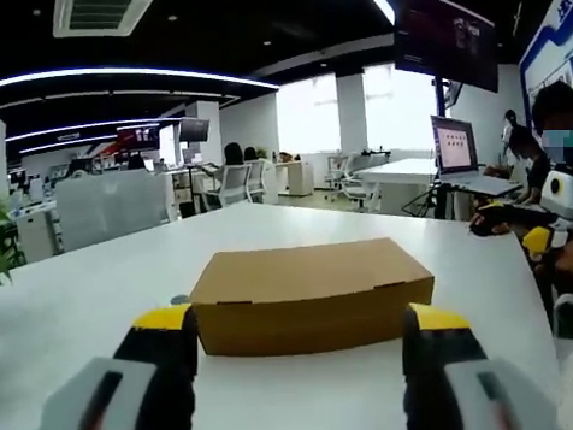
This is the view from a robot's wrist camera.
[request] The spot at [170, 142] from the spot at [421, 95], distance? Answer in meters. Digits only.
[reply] 5.68
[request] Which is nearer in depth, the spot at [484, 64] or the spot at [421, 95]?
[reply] spot at [484, 64]
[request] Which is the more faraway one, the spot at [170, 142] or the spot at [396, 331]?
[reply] spot at [170, 142]
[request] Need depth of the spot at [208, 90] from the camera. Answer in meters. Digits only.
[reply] 5.31
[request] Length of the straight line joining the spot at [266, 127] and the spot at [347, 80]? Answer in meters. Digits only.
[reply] 2.29
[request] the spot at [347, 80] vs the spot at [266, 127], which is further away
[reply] spot at [266, 127]
